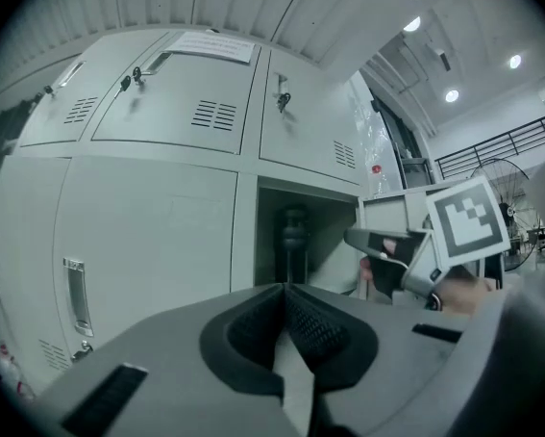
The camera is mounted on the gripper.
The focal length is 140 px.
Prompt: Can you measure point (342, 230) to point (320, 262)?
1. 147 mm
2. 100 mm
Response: 1

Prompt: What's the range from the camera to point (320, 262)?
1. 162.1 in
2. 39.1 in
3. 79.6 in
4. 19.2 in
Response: 4

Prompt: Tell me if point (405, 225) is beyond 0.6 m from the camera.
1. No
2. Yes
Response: 1

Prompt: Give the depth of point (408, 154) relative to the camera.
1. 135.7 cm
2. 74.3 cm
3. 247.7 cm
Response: 3

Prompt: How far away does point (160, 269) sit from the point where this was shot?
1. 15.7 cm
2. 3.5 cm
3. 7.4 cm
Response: 1

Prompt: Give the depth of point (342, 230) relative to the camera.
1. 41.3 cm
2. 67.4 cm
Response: 1

